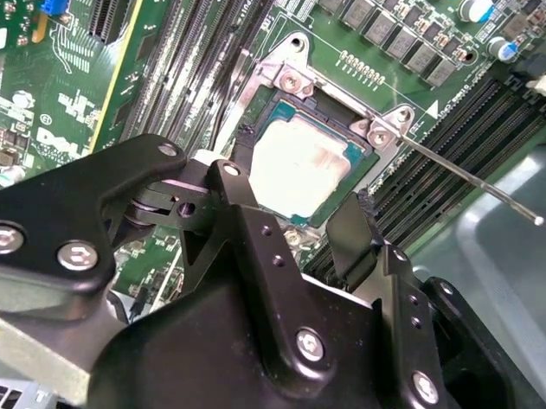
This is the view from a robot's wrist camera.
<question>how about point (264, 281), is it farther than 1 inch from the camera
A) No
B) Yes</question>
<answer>B) Yes</answer>
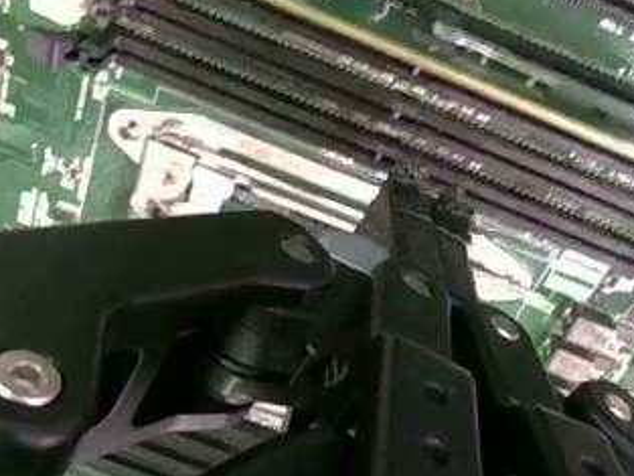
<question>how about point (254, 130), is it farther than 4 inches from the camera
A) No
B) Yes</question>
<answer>B) Yes</answer>
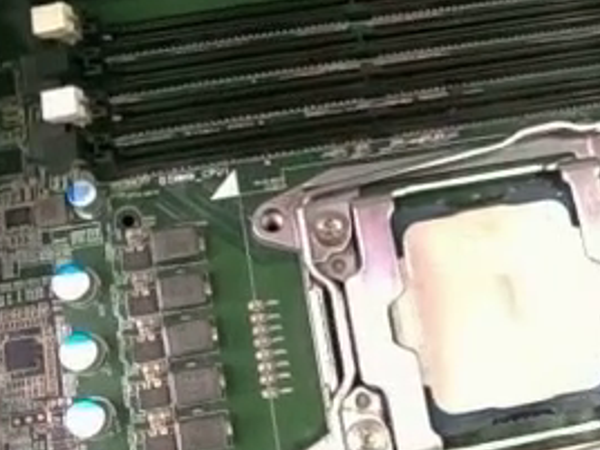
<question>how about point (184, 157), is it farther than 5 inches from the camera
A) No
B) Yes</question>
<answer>B) Yes</answer>
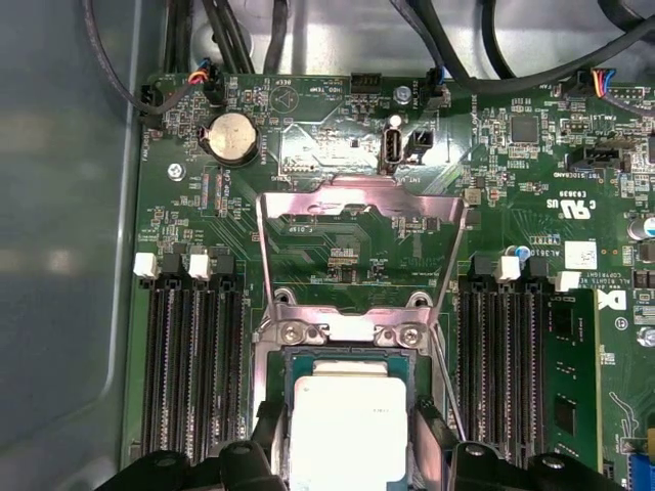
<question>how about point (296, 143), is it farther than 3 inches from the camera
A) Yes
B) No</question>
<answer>A) Yes</answer>
